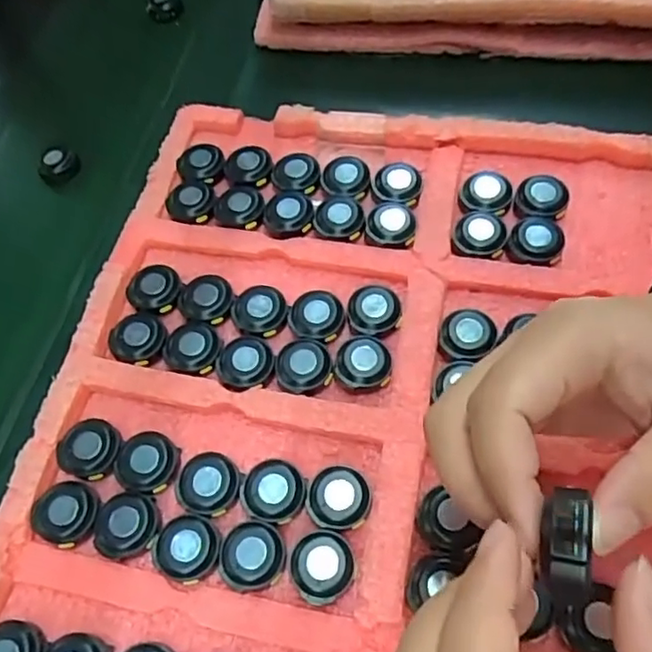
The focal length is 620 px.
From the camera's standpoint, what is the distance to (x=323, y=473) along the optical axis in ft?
0.970

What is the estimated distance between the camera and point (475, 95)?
18.48 inches

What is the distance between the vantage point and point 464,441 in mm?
200

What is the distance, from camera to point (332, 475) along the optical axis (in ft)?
0.964

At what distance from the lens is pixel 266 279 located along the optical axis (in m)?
0.367

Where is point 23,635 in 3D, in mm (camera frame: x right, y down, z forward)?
(-132, 135, 268)

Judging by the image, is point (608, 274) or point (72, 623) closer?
point (72, 623)

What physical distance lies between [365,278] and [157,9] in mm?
335

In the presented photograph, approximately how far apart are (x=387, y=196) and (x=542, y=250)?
0.094 metres

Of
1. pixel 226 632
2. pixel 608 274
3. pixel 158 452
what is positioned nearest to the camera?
pixel 226 632

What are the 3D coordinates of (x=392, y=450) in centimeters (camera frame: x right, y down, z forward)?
(3.2, 6.0, 29.7)

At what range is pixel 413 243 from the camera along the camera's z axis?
361 mm

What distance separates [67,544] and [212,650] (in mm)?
85

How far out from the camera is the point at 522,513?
0.178m

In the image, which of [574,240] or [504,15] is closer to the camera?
[574,240]

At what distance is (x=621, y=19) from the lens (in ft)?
1.362

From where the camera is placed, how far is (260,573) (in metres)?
0.275

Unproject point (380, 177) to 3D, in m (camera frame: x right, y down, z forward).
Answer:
(0.033, -0.090, 0.379)

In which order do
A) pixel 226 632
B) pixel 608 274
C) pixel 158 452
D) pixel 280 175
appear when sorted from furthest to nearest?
pixel 280 175
pixel 608 274
pixel 158 452
pixel 226 632

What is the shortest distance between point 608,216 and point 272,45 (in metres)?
0.278

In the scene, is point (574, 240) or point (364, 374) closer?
point (364, 374)

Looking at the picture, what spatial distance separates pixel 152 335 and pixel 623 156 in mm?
296

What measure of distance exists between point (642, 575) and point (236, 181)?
1.018 ft
